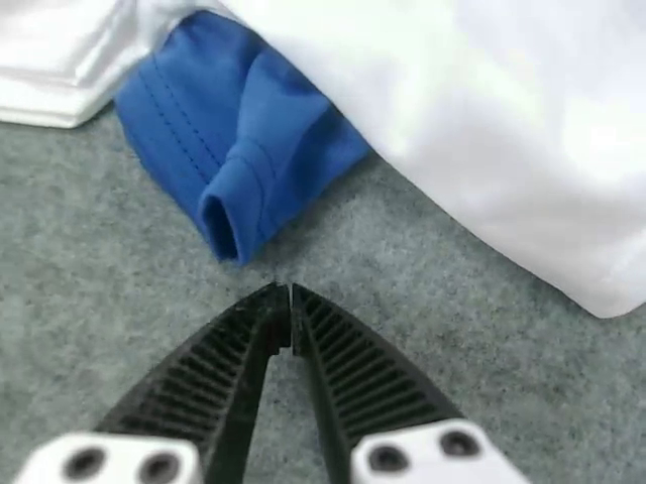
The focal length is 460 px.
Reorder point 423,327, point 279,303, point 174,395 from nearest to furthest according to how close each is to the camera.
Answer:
point 174,395 < point 279,303 < point 423,327

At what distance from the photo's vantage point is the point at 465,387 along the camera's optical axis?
0.147 m

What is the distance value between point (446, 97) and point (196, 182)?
0.073 m

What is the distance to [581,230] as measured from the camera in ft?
0.452

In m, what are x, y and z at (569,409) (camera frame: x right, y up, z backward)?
(0.083, -0.057, -0.151)

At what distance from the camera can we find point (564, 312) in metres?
0.156

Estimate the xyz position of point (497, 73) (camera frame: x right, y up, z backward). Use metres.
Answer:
(0.049, 0.044, -0.124)

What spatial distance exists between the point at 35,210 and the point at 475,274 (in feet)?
0.454

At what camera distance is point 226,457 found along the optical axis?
8.4 centimetres

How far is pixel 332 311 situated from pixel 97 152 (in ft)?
0.286

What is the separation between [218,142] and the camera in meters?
0.130

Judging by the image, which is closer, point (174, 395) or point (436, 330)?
point (174, 395)

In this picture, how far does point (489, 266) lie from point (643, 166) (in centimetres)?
5.3

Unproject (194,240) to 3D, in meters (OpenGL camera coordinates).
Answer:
(-0.038, -0.001, -0.141)

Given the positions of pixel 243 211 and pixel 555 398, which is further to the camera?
pixel 555 398

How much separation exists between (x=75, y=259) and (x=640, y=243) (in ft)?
0.560

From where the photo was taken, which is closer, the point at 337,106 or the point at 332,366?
the point at 332,366

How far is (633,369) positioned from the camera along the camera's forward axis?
0.513ft

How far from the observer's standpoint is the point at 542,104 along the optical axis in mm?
129

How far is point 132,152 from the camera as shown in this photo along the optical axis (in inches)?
5.58

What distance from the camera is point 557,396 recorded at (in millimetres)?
151

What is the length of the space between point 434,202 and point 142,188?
9.0cm

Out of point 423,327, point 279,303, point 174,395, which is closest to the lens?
point 174,395
